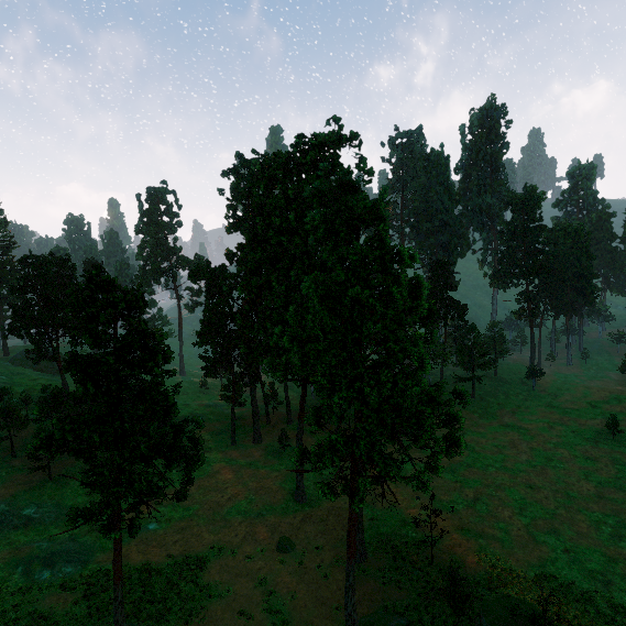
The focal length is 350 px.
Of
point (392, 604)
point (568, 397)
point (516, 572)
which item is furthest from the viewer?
point (568, 397)

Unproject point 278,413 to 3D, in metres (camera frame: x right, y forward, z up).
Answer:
(-6.14, 63.35, -17.89)

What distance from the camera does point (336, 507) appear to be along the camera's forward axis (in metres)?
38.1

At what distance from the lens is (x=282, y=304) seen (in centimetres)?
2724

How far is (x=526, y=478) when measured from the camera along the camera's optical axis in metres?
41.5

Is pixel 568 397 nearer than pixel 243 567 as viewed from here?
No

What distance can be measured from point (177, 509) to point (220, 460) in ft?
33.4

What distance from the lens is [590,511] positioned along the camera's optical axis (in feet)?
116

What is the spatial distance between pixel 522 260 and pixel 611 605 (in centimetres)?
6109

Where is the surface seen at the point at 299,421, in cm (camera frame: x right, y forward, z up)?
(-143, 3786, -1164)

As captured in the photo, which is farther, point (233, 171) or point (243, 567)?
point (233, 171)

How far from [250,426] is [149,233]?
4703 centimetres

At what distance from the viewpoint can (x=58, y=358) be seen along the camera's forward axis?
5165 cm

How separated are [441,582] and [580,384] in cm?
5782

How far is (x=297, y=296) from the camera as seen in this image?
2497 cm

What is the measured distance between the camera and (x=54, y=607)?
985 inches

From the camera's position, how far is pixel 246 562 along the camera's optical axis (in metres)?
30.7

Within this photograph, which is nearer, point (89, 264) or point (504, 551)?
point (504, 551)

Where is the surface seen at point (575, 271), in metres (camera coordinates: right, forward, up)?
(54.97, 73.18, 8.85)

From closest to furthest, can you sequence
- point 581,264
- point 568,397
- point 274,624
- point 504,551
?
point 274,624 < point 504,551 < point 568,397 < point 581,264

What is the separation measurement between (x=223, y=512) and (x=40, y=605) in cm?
1522

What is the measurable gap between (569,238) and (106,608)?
9126 cm

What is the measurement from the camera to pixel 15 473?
39148 mm
